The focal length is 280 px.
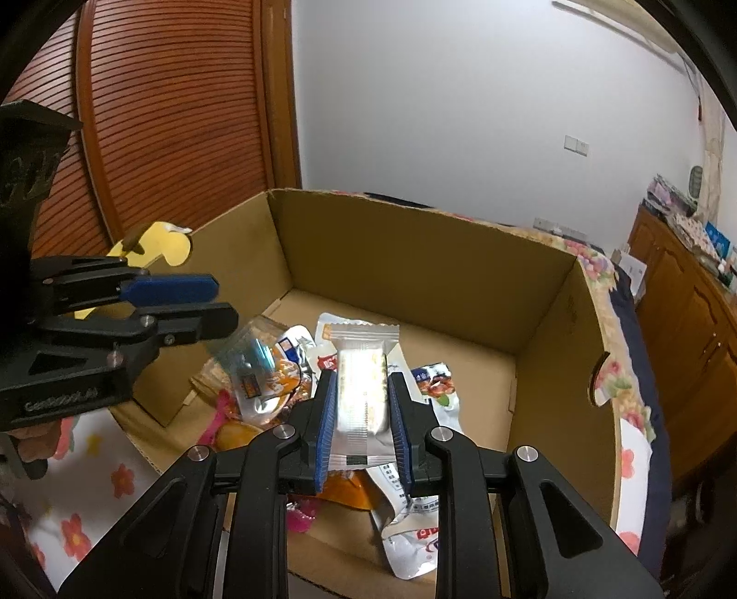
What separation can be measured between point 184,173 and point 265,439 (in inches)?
36.18

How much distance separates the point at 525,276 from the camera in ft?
0.668

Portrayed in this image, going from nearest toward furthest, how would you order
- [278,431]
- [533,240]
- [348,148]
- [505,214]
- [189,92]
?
[278,431] < [533,240] < [189,92] < [505,214] < [348,148]

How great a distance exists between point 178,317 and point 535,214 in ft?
6.536

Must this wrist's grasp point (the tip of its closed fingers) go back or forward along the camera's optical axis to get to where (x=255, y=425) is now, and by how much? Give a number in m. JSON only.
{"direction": "forward", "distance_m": 0.059}

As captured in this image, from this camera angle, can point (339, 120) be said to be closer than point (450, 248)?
No

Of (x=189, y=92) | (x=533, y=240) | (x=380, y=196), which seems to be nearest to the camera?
(x=533, y=240)

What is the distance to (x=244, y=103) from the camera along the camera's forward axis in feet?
2.573

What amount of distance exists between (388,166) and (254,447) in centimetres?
200.5

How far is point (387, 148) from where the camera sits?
1.705m

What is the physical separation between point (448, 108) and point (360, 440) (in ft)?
6.093

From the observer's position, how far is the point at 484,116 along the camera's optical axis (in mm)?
1307

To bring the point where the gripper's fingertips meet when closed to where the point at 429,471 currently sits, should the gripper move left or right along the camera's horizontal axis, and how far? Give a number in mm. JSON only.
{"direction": "right", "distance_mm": 18}

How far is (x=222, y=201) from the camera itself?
2.861 feet

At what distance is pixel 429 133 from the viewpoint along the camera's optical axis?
152.9cm

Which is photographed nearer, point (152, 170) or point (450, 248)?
point (450, 248)

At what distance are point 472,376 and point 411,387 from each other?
0.072 m

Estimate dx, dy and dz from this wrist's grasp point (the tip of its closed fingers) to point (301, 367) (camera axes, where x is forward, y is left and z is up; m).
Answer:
(0.092, 0.049, -0.013)

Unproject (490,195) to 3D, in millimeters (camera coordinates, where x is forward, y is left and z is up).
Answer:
(1619, -849, 719)

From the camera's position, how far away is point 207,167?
2.491ft

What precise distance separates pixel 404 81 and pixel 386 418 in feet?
6.286

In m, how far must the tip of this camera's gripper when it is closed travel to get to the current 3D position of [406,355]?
0.140

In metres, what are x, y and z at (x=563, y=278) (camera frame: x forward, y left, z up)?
(0.187, -0.164, 0.022)

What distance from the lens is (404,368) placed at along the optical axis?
0.217 meters

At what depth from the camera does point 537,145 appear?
1.265 meters

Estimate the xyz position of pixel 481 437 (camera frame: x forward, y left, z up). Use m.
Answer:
(0.195, -0.096, -0.105)

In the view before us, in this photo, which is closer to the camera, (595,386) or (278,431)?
(278,431)
